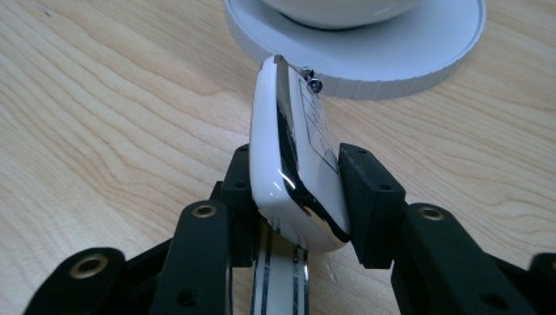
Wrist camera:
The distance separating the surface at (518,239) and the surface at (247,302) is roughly 124mm.
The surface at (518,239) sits 128mm from the camera.
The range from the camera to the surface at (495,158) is 147mm.
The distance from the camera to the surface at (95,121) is 150mm.
